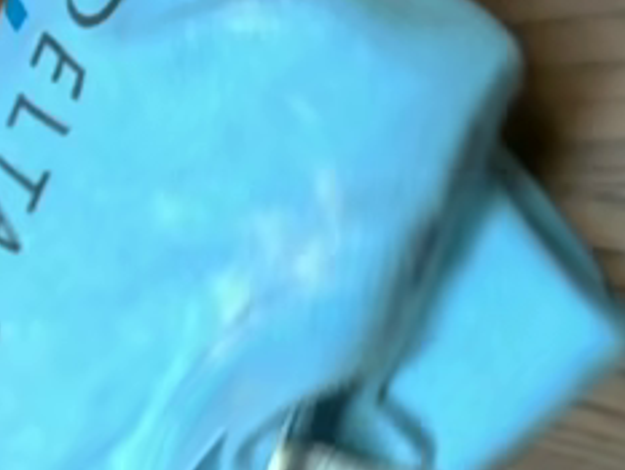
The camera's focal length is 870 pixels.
checking depth order, pixel (x=446, y=170) or pixel (x=73, y=81) nearer the camera?
Answer: pixel (x=446, y=170)
Pixel (x=342, y=92): more than 30 centimetres from the lens or not? (yes/no)
Answer: No.
Camera-wise, pixel (x=510, y=183) or pixel (x=12, y=361), which is closer?
Answer: pixel (x=510, y=183)
